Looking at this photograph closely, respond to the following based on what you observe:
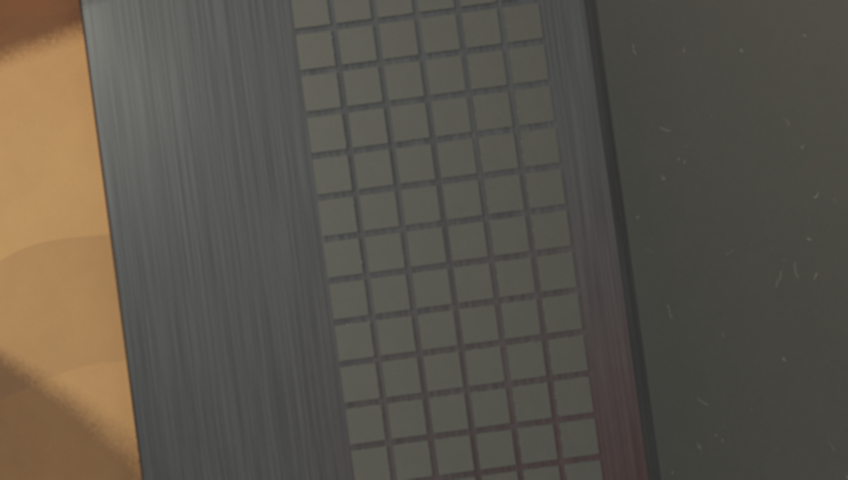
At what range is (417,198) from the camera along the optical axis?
0.370 metres

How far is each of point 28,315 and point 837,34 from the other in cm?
35.4

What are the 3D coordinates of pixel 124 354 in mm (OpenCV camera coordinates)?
(-140, 54, 382)

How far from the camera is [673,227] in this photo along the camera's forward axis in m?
0.336

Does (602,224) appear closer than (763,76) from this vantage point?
No

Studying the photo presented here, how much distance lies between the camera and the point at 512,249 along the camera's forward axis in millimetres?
370

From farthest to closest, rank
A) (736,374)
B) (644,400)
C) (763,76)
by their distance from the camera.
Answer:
(644,400) → (736,374) → (763,76)

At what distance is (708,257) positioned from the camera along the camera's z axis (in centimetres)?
32.0

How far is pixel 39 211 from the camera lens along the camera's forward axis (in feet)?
1.257

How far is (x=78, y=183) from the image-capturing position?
1.257 feet

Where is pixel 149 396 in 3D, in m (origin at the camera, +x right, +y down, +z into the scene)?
(-0.125, 0.071, 0.370)

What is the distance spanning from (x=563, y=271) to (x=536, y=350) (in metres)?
0.038

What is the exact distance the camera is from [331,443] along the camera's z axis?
1.215 feet

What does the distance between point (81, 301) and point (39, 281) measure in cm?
2.2

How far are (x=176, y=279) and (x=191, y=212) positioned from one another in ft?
0.102

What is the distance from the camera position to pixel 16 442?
15.05 inches

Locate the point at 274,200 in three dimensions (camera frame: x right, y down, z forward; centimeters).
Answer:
(-6.8, -1.8, 37.1)

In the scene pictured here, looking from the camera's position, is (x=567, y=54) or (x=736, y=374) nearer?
(x=736, y=374)

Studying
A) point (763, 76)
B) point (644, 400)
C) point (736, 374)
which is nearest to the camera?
point (763, 76)

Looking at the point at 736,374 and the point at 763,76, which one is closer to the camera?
the point at 763,76

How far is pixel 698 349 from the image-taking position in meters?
0.331

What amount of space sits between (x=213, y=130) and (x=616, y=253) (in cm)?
19.1
